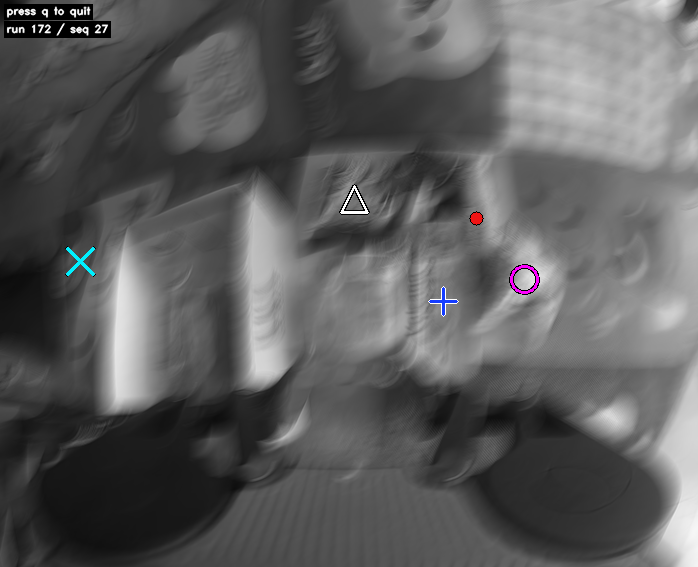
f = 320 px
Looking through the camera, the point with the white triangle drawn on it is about 10.5 inches away.
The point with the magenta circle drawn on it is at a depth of 8.0 inches.
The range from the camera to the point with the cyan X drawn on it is 16.8 inches.
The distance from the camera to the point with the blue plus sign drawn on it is 8.7 inches.
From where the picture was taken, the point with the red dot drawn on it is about 9.2 inches away.
